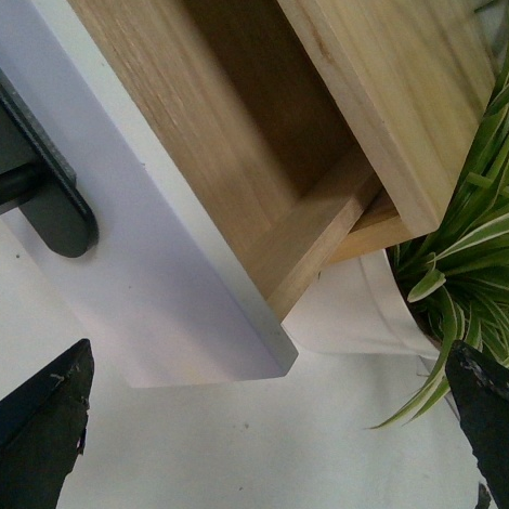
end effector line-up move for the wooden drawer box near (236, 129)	0.003 m to the left; 0.014 m up
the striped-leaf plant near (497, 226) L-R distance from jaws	0.105 m to the right
